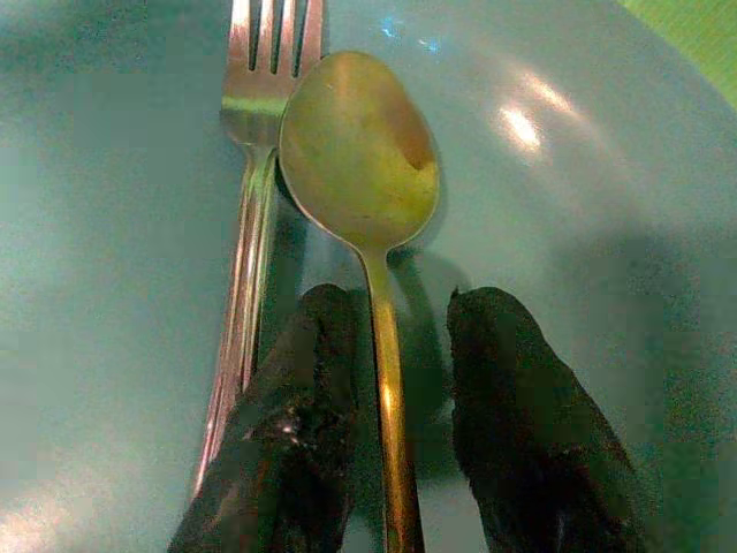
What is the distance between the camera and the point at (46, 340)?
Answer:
9.3 cm.
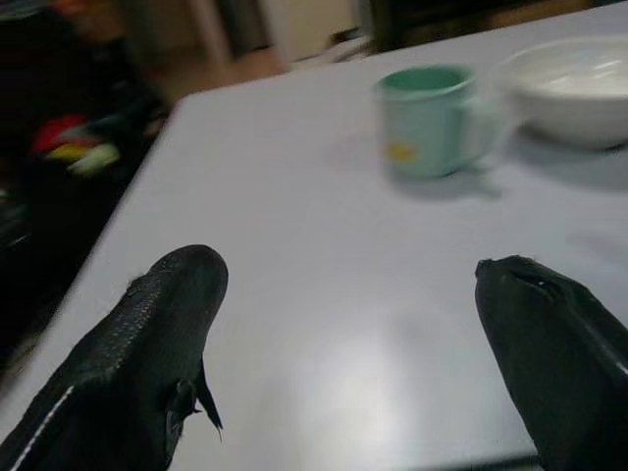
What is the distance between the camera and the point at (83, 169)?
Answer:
106.1 cm.
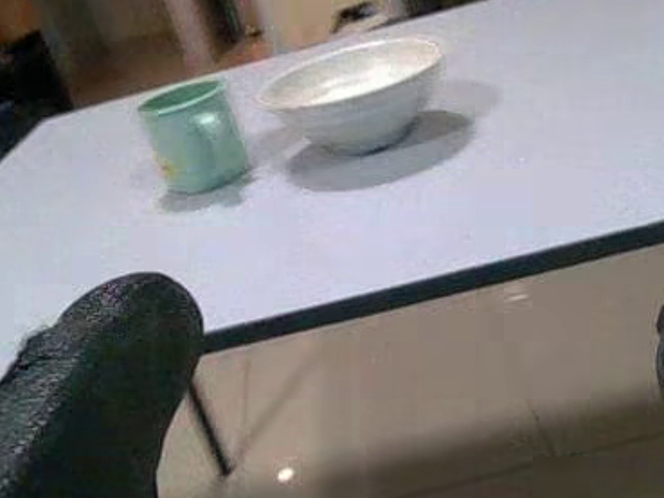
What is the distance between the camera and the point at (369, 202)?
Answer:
50.8 cm.
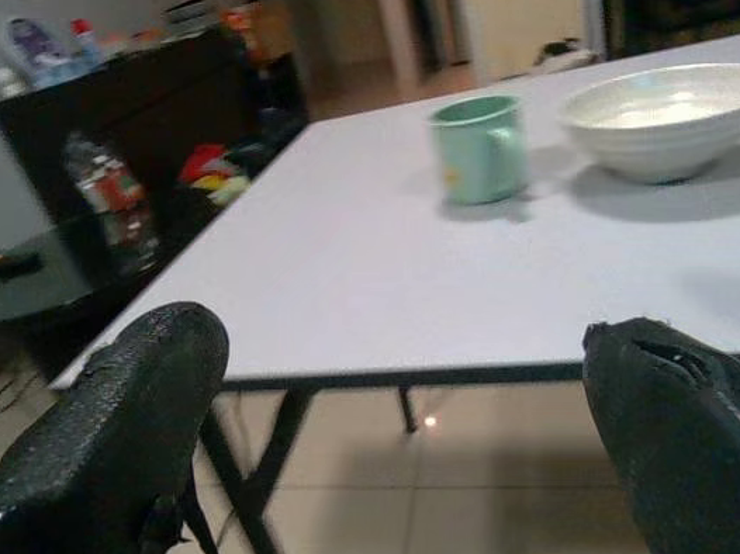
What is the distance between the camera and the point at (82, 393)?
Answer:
6.8 cm.
